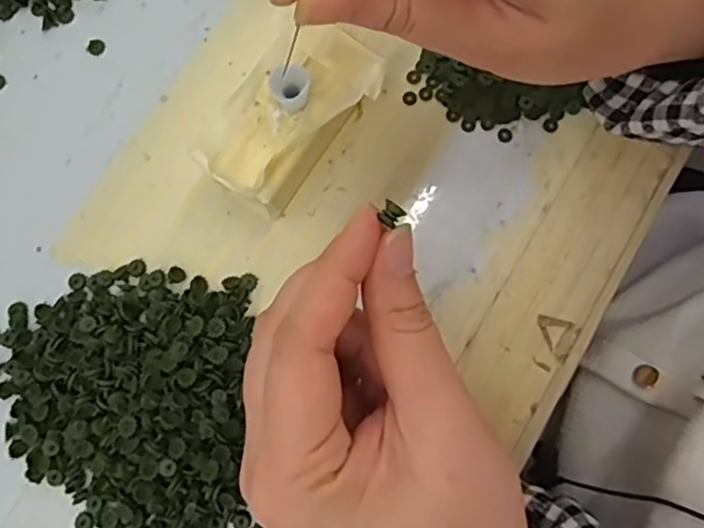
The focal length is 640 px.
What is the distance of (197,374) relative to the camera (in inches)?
9.58

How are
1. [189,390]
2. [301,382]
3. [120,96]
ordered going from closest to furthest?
1. [301,382]
2. [189,390]
3. [120,96]

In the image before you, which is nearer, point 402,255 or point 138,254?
point 402,255

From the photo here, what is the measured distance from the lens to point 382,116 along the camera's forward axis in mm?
260

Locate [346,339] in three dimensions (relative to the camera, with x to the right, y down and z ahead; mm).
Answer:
(-2, 23, 206)

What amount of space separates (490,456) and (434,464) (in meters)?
0.021

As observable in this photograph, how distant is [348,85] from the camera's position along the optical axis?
0.230m

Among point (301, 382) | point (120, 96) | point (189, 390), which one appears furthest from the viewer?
point (120, 96)

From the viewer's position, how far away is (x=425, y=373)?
0.184m

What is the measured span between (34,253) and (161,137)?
70mm

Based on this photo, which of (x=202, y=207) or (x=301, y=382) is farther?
(x=202, y=207)

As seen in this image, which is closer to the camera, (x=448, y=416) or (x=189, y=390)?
(x=448, y=416)

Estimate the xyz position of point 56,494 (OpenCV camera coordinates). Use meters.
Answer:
(-0.111, 0.086, 0.249)

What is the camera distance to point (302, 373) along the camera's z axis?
17.3cm

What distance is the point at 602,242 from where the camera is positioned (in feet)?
0.844

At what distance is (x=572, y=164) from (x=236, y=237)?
14.1 centimetres

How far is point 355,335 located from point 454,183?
0.291 feet

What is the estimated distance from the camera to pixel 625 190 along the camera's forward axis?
0.259 meters

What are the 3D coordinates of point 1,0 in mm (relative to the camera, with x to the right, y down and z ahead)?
(-155, -116, 266)

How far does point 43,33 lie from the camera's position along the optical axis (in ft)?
0.878

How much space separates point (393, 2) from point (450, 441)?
11.8 centimetres

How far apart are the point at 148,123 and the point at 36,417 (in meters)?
0.123

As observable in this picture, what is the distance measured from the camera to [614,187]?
260mm
